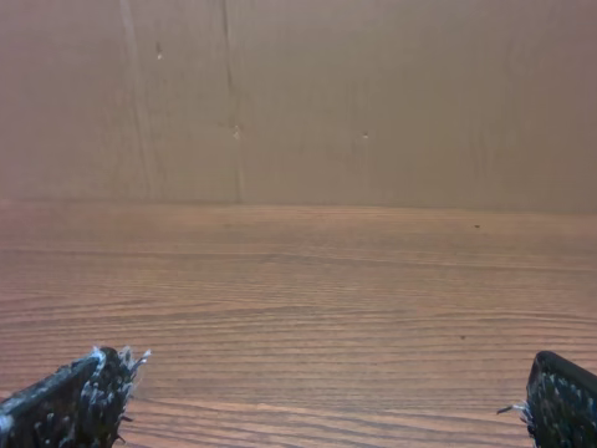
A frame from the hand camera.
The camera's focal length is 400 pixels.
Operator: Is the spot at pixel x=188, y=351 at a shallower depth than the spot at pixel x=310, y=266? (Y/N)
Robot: Y.
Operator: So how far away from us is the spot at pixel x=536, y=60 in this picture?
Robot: 51.5cm.
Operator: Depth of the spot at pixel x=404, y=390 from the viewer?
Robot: 31.2cm.
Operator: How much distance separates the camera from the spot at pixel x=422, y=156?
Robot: 59.2cm.
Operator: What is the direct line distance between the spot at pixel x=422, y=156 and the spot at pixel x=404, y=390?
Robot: 37.8cm.
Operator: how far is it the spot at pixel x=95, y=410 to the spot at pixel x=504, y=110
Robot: 60.5cm.
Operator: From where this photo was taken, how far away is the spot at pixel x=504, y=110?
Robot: 54.8cm.
